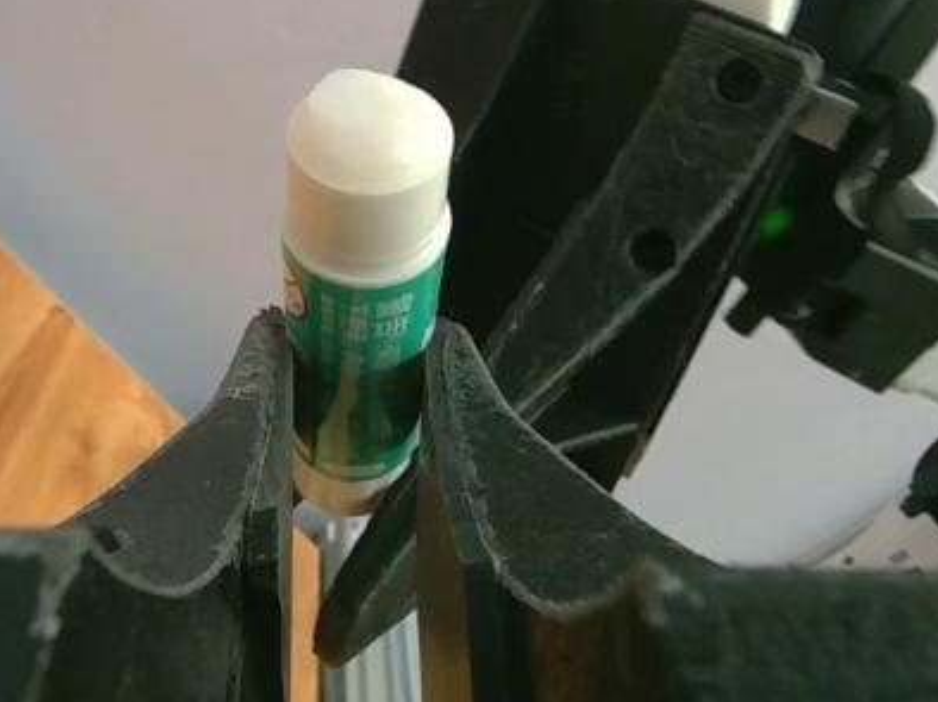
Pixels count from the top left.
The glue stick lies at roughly 4 in from the camera.
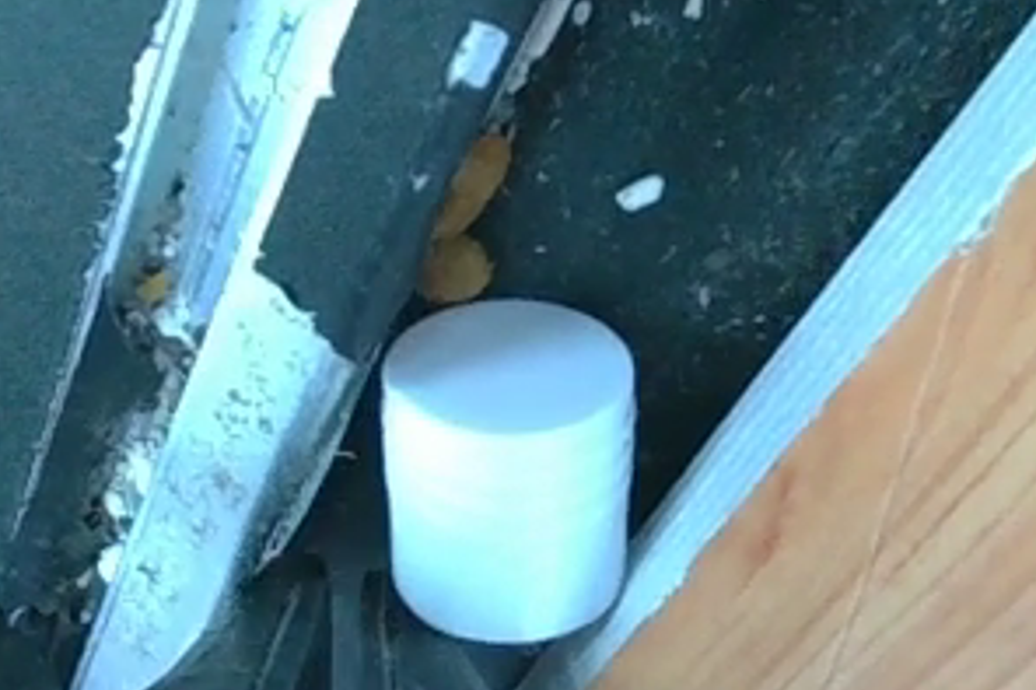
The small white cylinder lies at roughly 4 in from the camera.
